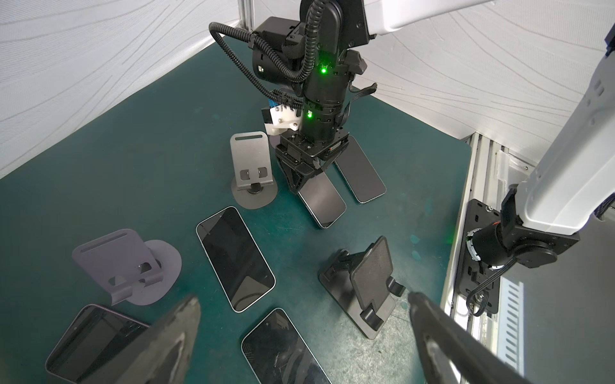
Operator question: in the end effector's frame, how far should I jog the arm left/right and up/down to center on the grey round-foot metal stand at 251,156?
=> left 0.082 m / down 0.026 m
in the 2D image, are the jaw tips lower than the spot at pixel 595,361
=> no
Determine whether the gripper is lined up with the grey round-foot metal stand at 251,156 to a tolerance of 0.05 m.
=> no
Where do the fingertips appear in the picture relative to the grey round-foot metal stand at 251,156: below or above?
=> below
